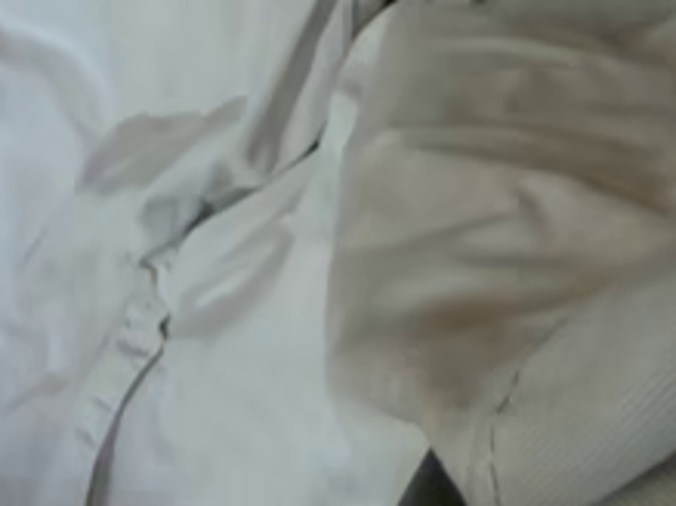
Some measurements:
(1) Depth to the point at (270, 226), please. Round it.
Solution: approx. 0.34 meters
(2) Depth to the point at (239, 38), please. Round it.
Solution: approx. 0.34 meters
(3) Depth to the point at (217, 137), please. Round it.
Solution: approx. 0.35 meters
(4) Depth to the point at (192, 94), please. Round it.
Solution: approx. 0.36 meters
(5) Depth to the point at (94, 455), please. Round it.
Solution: approx. 0.43 meters
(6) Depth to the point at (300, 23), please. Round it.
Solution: approx. 0.32 meters
